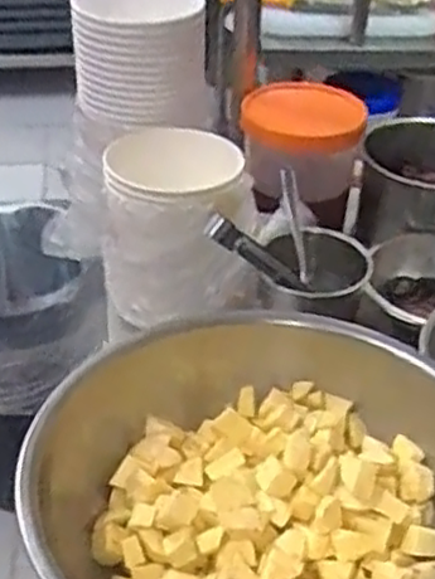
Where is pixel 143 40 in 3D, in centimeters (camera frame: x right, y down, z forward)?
(-8.3, -27.6, 96.9)

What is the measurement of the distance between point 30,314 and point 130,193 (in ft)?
2.239

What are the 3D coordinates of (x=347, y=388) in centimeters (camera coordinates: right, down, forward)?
(11.3, 8.6, 70.9)

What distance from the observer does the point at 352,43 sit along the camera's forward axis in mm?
1642

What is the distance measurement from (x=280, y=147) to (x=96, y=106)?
0.215 m

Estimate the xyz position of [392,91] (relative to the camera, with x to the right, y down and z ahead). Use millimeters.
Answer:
(372, -416, 1798)

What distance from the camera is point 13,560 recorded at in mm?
1661

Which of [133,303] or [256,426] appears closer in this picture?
[256,426]

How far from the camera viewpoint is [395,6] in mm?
1722

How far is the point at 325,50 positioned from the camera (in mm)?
1696

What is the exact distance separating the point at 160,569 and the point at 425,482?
222 millimetres

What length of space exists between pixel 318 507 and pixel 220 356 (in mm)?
189

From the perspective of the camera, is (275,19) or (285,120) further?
(275,19)

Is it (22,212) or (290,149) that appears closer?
(290,149)

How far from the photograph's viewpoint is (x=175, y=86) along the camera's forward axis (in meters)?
0.959

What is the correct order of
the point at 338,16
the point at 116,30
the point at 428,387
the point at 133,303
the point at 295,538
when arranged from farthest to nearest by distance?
the point at 338,16 → the point at 116,30 → the point at 133,303 → the point at 428,387 → the point at 295,538

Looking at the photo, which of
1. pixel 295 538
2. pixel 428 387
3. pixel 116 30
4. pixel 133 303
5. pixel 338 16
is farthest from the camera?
pixel 338 16

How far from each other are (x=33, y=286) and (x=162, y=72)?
917 mm

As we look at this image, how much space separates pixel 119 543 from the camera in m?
0.608

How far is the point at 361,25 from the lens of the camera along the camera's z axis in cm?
180.5

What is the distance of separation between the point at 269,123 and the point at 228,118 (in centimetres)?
7.6

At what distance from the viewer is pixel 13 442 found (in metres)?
1.659

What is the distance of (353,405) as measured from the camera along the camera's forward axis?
0.703 meters
